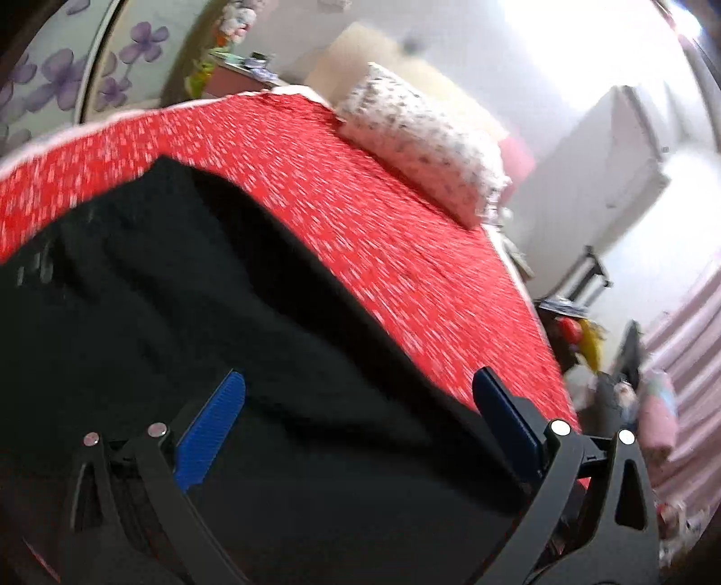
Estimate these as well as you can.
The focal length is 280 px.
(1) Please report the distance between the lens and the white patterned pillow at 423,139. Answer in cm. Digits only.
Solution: 87.0
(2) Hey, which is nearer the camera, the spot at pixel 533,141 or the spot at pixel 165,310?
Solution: spot at pixel 165,310
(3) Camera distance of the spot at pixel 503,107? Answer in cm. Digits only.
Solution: 130.3
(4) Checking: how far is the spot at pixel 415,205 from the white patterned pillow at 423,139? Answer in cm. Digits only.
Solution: 27.7
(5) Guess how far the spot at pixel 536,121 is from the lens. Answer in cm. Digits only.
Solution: 131.9
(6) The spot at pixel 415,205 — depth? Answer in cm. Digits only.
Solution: 85.3
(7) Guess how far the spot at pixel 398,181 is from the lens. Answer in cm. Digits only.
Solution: 89.0
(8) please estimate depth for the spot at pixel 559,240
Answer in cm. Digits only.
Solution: 184.5
